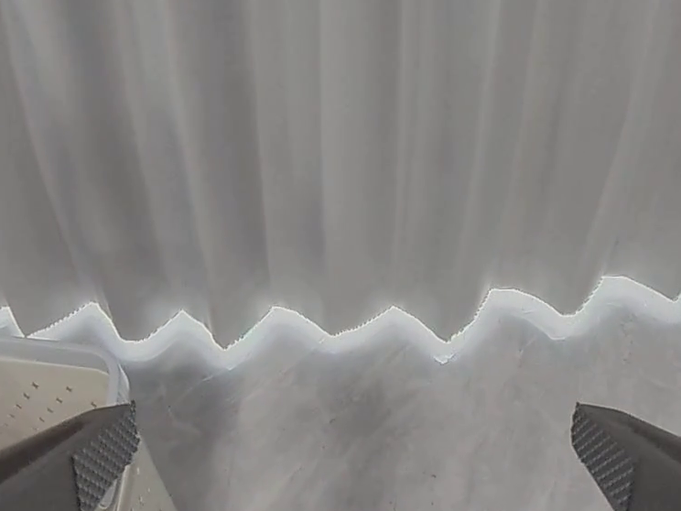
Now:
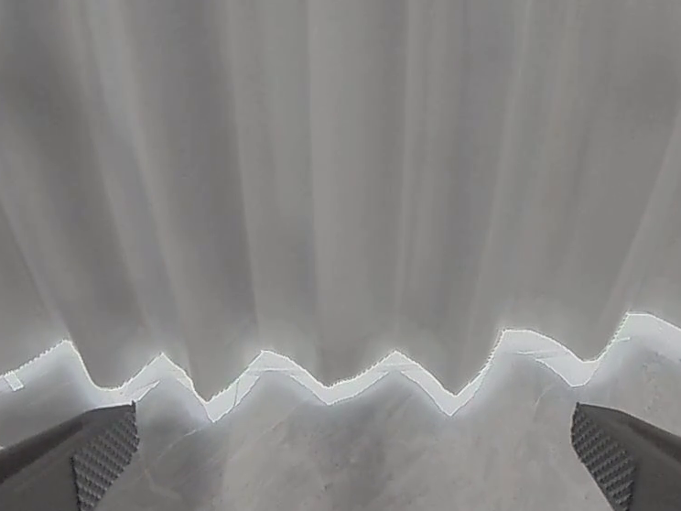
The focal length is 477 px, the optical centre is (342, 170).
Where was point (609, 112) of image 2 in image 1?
[575, 86]
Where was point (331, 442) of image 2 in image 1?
[336, 383]
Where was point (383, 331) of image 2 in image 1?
[382, 285]
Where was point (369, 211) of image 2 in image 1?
[369, 169]
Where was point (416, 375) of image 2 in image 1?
[412, 327]
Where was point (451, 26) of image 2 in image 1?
[437, 12]
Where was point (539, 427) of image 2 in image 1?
[523, 372]
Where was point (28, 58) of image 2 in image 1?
[80, 37]
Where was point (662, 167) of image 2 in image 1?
[623, 133]
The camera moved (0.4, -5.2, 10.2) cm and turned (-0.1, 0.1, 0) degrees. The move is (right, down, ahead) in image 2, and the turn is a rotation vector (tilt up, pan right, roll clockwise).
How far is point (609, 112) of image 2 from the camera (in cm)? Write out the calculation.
Match in image 1: (575, 86)
Lens distortion: too large to triangulate
Estimated depth ~ 56.2 cm
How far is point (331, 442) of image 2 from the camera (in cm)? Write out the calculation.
Match in image 1: (336, 383)
Lens distortion: too large to triangulate
Estimated depth ~ 64.7 cm
